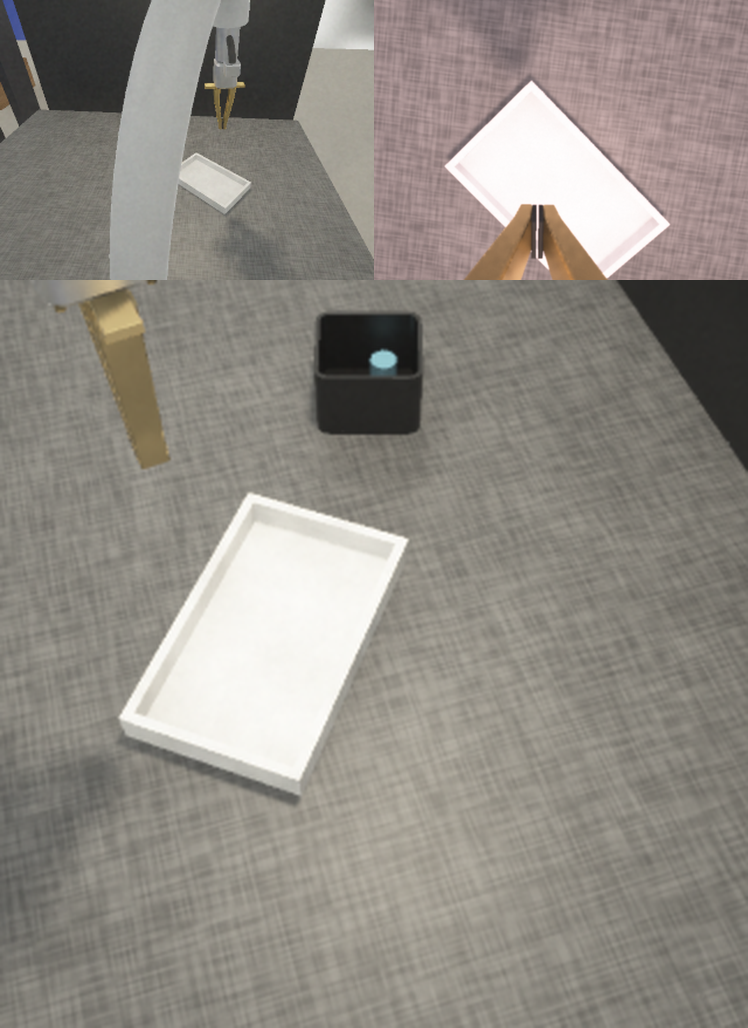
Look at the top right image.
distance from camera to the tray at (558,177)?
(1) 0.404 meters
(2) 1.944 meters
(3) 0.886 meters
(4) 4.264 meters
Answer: (1) 0.404 meters
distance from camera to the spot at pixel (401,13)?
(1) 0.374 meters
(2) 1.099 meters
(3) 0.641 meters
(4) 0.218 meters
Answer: (1) 0.374 meters
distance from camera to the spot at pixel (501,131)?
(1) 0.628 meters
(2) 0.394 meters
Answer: (2) 0.394 meters
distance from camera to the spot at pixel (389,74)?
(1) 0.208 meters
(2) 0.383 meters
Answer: (2) 0.383 meters
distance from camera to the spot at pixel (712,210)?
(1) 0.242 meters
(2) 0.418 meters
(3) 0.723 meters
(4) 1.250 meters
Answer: (2) 0.418 meters
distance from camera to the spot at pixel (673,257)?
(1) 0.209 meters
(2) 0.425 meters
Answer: (2) 0.425 meters
